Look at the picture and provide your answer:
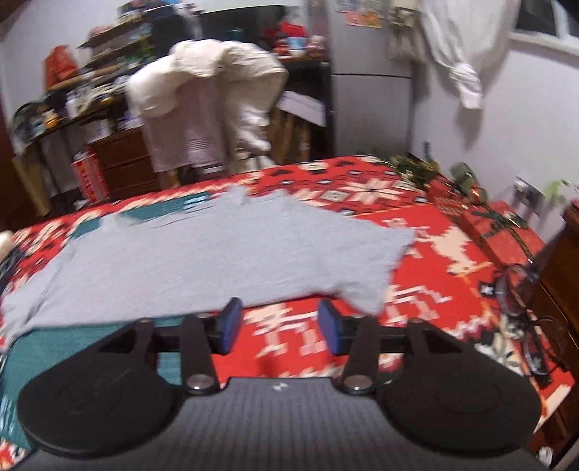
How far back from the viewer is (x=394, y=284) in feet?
0.85

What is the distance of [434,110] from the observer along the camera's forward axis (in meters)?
1.26

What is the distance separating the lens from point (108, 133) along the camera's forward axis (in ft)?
4.84

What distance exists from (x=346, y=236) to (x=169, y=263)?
22.2cm

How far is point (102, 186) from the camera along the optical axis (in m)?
1.75

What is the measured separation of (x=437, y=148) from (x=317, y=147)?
0.78m

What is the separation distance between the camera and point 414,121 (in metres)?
1.49

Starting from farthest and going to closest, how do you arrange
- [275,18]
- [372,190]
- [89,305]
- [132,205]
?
[275,18]
[132,205]
[372,190]
[89,305]

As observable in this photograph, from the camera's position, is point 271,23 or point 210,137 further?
point 271,23

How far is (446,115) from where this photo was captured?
1179mm

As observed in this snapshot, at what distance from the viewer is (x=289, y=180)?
48.6cm

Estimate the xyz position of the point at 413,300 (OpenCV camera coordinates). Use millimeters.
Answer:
(133, 62, 240)

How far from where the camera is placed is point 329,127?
1.50 meters

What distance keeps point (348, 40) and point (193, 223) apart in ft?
4.59

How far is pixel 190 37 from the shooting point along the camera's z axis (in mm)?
1290

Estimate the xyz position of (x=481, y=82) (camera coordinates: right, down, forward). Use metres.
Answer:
(0.936, -0.720, 0.817)

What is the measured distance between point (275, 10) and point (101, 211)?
181.1 centimetres

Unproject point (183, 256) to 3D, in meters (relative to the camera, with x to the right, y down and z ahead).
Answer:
(-0.121, 0.023, 0.321)

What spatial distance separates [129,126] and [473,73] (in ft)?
6.49

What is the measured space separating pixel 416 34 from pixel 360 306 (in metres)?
1.50

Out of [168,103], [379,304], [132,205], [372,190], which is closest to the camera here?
[379,304]

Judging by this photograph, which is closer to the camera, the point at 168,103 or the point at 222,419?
the point at 222,419
